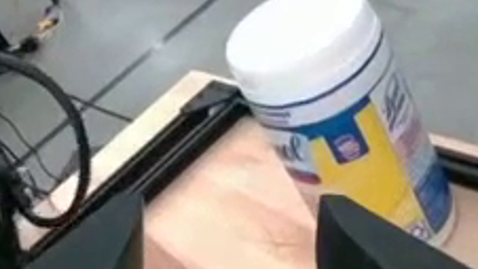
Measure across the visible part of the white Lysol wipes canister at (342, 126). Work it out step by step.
Physical size ≈ 10.1 cm
Edge pixels: (281, 157), (409, 93)
Size in pixels = √((409 - 281)² + (157 - 93)²) = 143 px
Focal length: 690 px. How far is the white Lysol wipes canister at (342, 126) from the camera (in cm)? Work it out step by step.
Depth = focal length × physical size / size in pixels = 690 × 10.1 / 143 = 48.7 cm
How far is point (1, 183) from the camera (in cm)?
41.0
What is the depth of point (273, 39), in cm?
47.6
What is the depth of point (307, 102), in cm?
45.6
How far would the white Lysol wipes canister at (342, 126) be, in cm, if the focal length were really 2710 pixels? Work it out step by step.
Depth = focal length × physical size / size in pixels = 2710 × 10.1 / 143 = 191.4 cm
